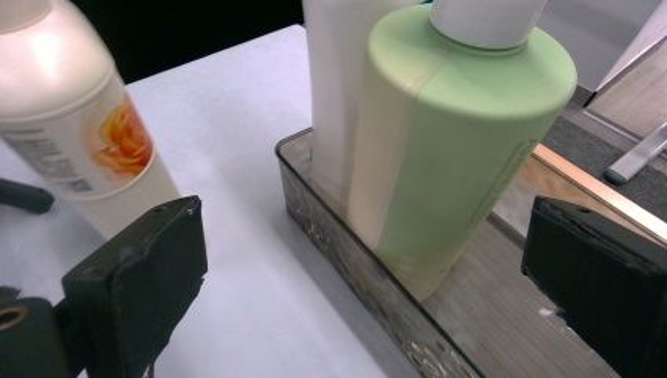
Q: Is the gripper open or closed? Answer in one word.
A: Open
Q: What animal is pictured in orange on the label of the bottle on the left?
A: The orange picture on that label is a flower, not an animal.
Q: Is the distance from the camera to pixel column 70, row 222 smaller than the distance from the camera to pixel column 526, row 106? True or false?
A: false
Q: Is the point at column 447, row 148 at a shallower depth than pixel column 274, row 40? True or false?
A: true
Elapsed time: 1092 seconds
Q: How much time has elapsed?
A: The elapsed time is 1092 seconds.
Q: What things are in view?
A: Bottles, a clear tray, a white table and black gripper fingers
